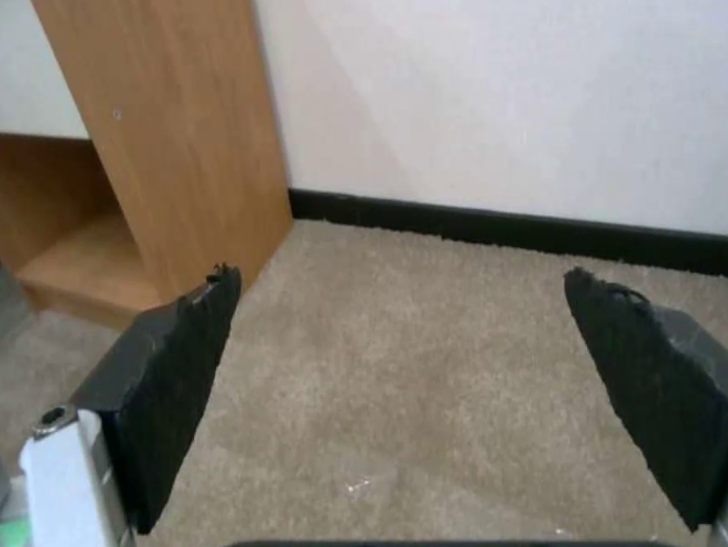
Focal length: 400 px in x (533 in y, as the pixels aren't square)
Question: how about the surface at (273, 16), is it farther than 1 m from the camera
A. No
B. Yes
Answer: A.

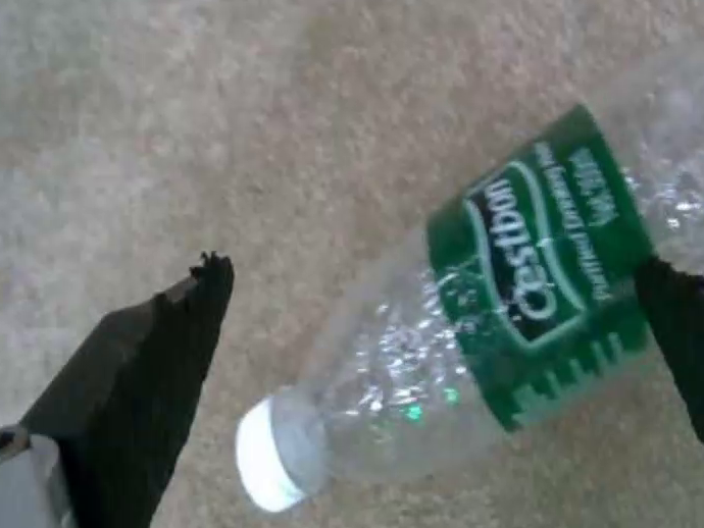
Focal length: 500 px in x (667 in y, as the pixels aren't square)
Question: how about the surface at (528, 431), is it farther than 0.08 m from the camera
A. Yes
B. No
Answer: A.

